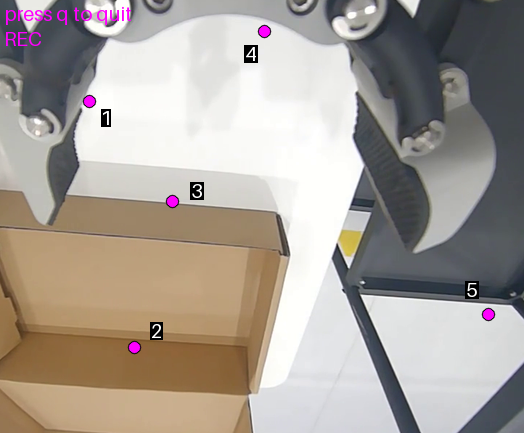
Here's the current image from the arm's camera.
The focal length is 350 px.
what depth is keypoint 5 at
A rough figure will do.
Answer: About 129 centimeters.
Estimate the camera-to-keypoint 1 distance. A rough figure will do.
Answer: About 28 centimeters.
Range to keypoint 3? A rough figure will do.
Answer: About 33 centimeters.
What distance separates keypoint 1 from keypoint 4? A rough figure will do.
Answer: About 15 centimeters.
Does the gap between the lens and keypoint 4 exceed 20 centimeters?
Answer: Yes.
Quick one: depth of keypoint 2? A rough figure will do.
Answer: About 42 centimeters.
